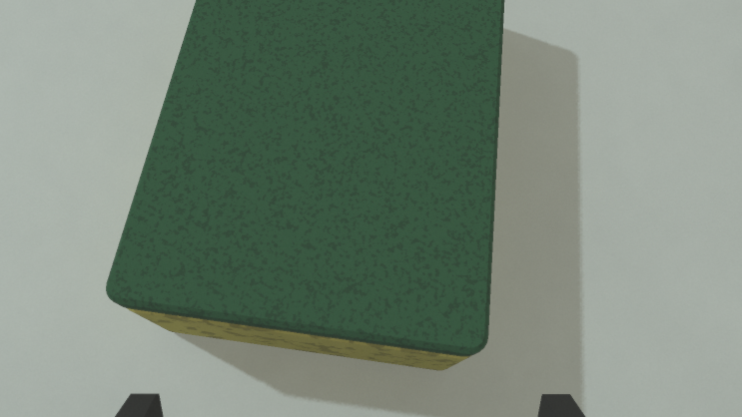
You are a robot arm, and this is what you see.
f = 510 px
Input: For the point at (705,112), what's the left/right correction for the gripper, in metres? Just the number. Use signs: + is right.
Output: +0.10
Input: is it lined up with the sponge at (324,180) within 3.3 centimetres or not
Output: no
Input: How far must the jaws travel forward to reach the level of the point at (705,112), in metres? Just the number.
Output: 0.07
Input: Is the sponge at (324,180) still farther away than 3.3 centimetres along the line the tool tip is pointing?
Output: no
